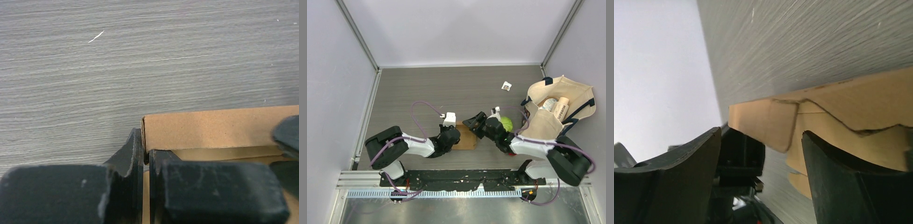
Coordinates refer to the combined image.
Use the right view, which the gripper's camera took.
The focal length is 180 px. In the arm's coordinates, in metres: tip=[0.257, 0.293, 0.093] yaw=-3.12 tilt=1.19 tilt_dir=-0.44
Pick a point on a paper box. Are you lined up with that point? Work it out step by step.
Paper box: pixel (768, 121)
Where the gripper would land if lowered vertically: (834, 116)
Error right in the image ≈ 0.011 m (measured in the arm's xy plane; from this camera angle, the point appears left of the landing spot)
Error up in the image ≈ 0.017 m (measured in the arm's xy plane; from this camera angle, the point appears below the landing spot)
Image right, in the arm's axes = (cos(yaw), sin(yaw)) = (cos(-3.12), sin(-3.12)) = (-1.000, -0.022)
Image up, in the arm's axes = (-sin(yaw), cos(yaw)) = (0.022, -1.000)
Move = error right · image right + error up · image up = 0.011 · (-1.000, -0.022) + 0.017 · (0.022, -1.000) = (-0.011, -0.017) m
Goal = tip + move = (0.257, 0.293) + (-0.011, -0.017) = (0.246, 0.276) m
Length of the move = √((-0.011)² + (-0.017)²) = 0.02025 m
Lined up (within 0.02 m)? 0.02025 ≥ 0.02, so no
